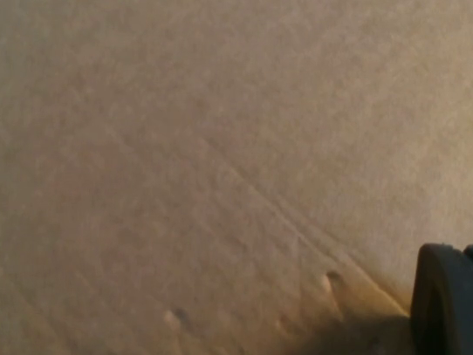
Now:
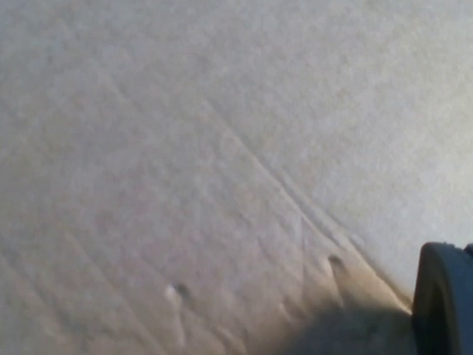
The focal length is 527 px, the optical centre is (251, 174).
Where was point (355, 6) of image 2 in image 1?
[350, 32]
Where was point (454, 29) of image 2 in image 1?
[458, 39]
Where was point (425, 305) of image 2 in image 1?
on the gripper
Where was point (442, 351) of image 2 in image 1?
on the gripper
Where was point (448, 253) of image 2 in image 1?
on the gripper
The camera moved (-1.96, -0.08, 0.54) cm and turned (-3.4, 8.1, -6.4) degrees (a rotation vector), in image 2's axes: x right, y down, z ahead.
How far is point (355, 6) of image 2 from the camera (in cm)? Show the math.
In image 1: (350, 32)
Lens distortion: small
With the camera's turn undone = (350, 32) rotated by (3.4, -8.1, 6.4) degrees = (292, 9)
Shift in x = 292 - 355 = -63 px
Pixels from centre = 292 - 251 = 41 px
Depth = (focal length × move right - pixels from centre × move ahead) / shift = (527 × (-1.96) - 41 × 0.54) / (-63) = (-1032.92 - 22.14) / (-63) = -1055.06 / (-63) = 16.7 cm
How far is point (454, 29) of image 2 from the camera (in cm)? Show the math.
In image 1: (458, 39)
Lens distortion: small
With the camera's turn undone = (458, 39) rotated by (3.4, -8.1, 6.4) degrees = (393, 31)
Shift in x = 393 - 454 = -61 px
Pixels from centre = 393 - 251 = 142 px
Depth = (focal length × move right - pixels from centre × move ahead) / shift = (527 × (-1.96) - 142 × 0.54) / (-61) = (-1032.92 - 76.68) / (-61) = -1109.6 / (-61) = 18.2 cm
